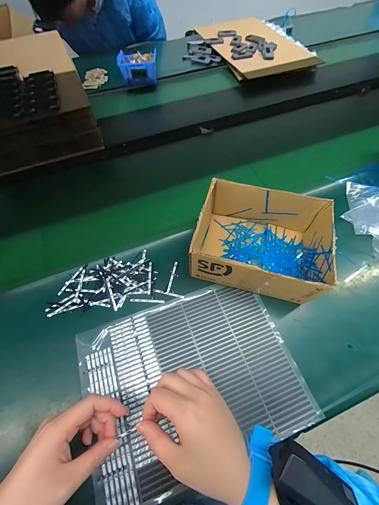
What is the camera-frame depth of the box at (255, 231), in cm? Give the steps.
Opposite edges: (192, 237), (336, 265)
Actual size parallel to the image plane ≈ 24.9 cm
Size in the image = √((336 − 192)² + (265 − 237)²) = 147 px
Focal length ≈ 220 px
Distance = focal length × actual size ÷ size in the image = 220 × 24.9 ÷ 147 = 37.3 cm
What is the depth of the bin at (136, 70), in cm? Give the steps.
Opposite edges: (117, 66), (156, 66)
Actual size parallel to the image plane ≈ 13.2 cm
Size in the image = 156 − 117 = 39 px
Distance = focal length × actual size ÷ size in the image = 220 × 13.2 ÷ 39 = 74.5 cm
